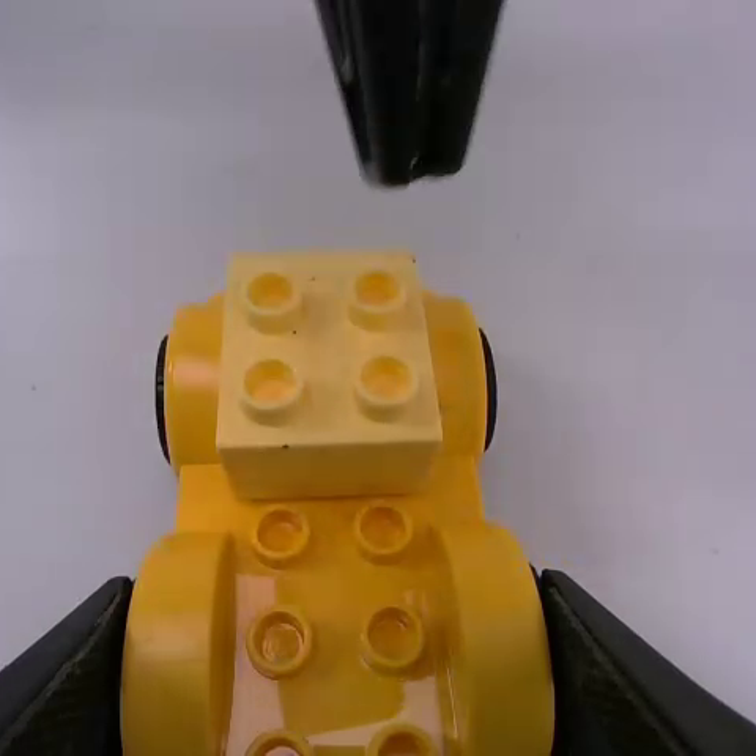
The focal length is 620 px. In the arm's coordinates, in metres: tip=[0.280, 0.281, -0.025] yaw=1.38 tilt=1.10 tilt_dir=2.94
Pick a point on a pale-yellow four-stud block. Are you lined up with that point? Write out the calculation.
Pale-yellow four-stud block: at (329, 370)
Spot straight below the gripper: (340, 611)
Error right in the image ≈ -0.003 m
Error up in the image ≈ 0.024 m
Image right, in the arm's axes = (cos(yaw), sin(yaw)) = (cos(1.38), sin(1.38)) = (0.190, 0.982)
Image up, in the arm's axes = (-sin(yaw), cos(yaw)) = (-0.982, 0.190)
Move = error right · image right + error up · image up = -0.003 · (0.190, 0.982) + 0.024 · (-0.982, 0.190) = (-0.024, 0.002) m
Target = tip + move = (0.280, 0.281) + (-0.024, 0.002) = (0.256, 0.283) m
Length of the move = √((-0.024)² + 0.002²) = 0.024 m
Lined up (within 0.02 m)? 0.024 ≥ 0.02, so no
